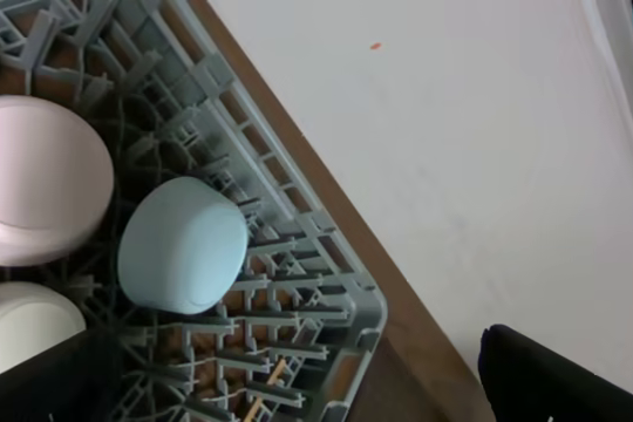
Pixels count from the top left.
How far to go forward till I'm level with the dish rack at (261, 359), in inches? 7.5 inches
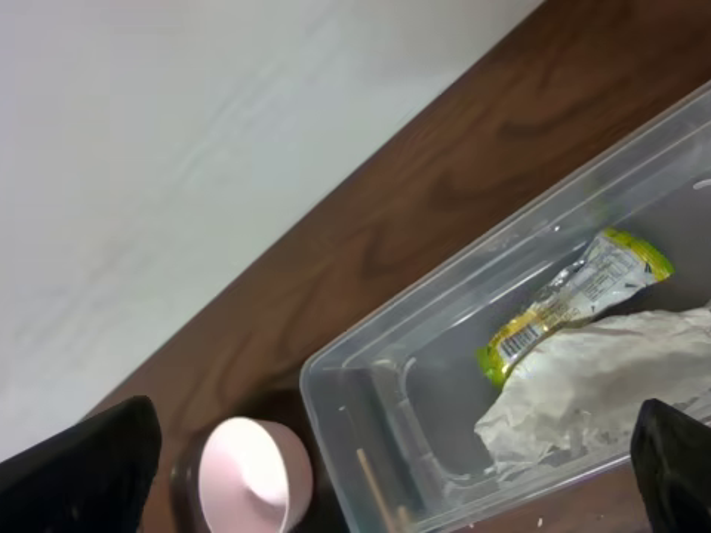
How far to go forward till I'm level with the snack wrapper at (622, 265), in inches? 7.9 inches
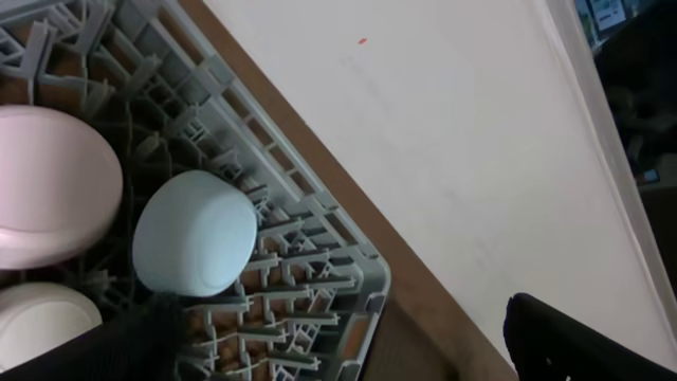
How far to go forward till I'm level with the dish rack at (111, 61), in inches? 11.9 inches
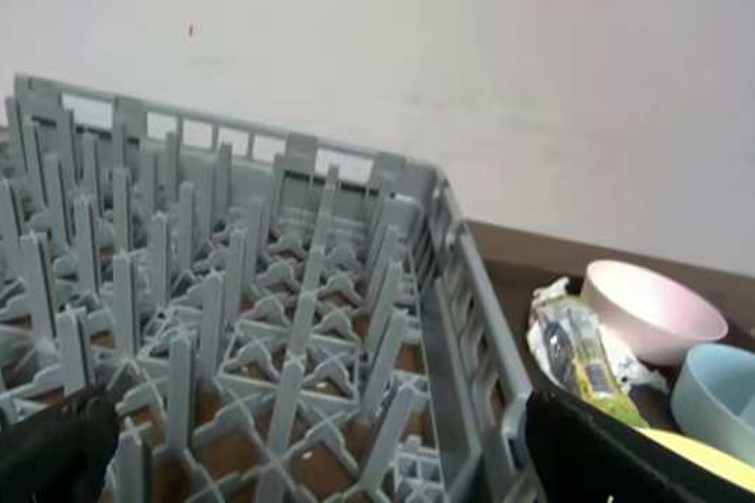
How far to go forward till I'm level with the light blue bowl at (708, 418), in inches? 6.5 inches
